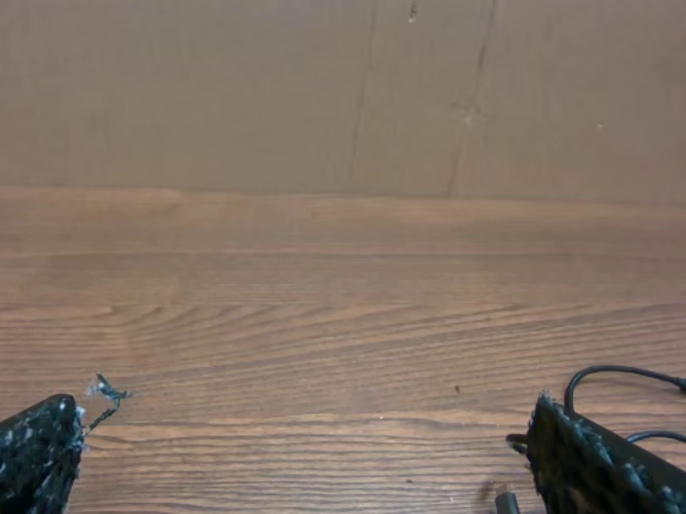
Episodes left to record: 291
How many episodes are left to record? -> There are 291 episodes left to record.
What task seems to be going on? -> The task isn't clear, though it may involve the black cable on the wooden surface.
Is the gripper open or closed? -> The gripper is open, with its fingers wide apart.
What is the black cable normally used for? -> carrying power or data
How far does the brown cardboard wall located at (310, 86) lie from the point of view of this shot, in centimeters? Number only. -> 56.4
